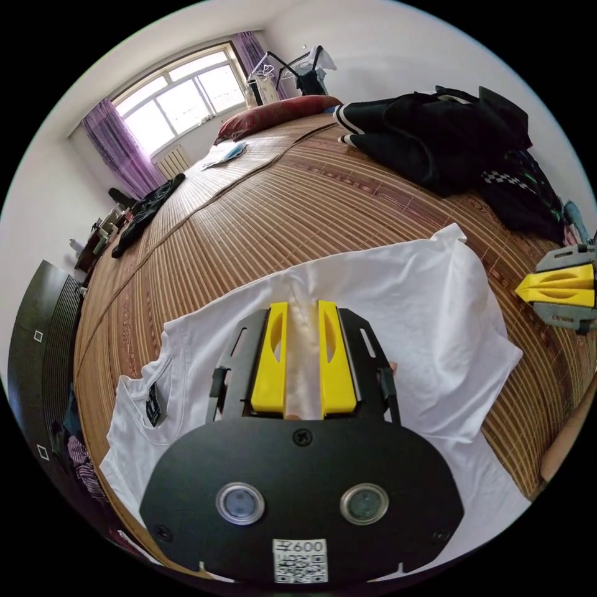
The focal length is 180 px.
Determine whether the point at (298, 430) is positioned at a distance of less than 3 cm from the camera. nope
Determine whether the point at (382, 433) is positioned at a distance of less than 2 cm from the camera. nope
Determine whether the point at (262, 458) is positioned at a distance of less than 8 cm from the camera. yep
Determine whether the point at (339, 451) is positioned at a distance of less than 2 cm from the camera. nope
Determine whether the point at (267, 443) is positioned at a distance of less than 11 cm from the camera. yep
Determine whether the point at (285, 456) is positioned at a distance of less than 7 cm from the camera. yep
